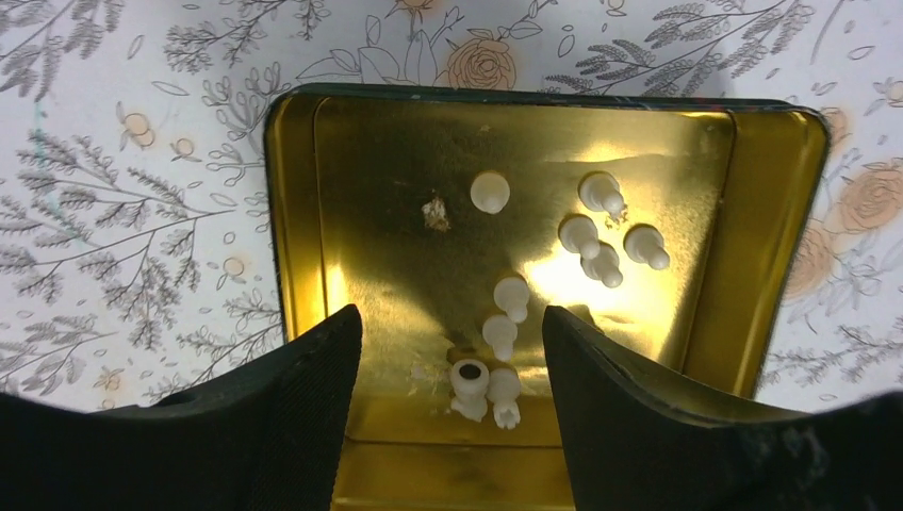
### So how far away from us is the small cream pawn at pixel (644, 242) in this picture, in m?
0.190 m

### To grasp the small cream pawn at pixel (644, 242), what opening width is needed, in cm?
1.5 cm

